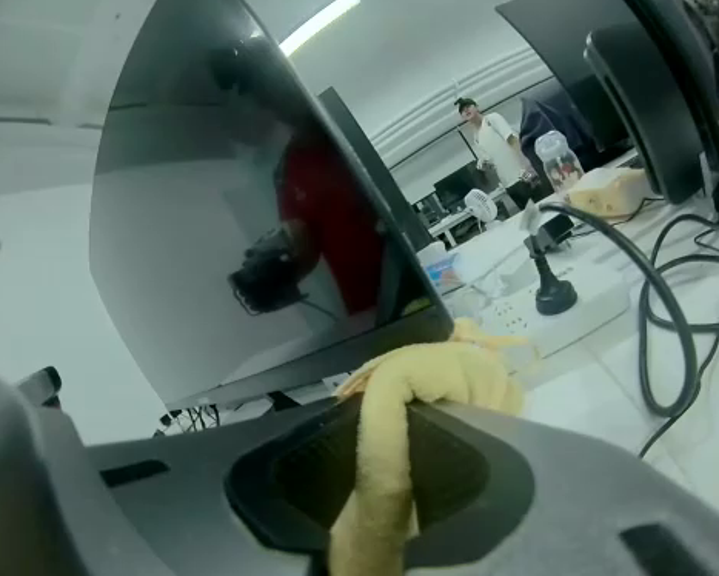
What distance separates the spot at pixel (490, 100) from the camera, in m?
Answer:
2.319 meters
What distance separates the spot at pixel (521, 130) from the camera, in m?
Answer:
0.650 meters
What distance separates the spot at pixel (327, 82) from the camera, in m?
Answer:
2.615 meters
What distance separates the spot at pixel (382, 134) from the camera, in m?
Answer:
2.485 meters
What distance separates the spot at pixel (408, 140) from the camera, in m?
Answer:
2.826 meters
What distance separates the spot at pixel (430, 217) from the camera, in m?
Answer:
3.067 meters
